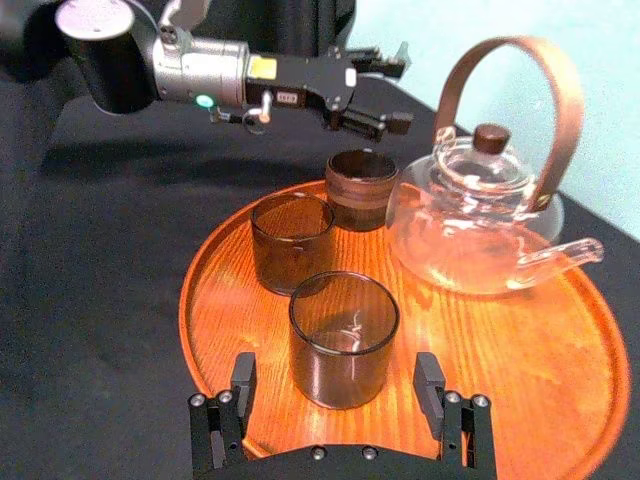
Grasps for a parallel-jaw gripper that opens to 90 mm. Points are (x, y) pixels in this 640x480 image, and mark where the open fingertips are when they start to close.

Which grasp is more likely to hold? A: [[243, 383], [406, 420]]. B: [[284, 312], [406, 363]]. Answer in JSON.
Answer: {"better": "B", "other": "slips"}

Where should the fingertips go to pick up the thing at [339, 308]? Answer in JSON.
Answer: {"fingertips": [[273, 331], [410, 343]]}

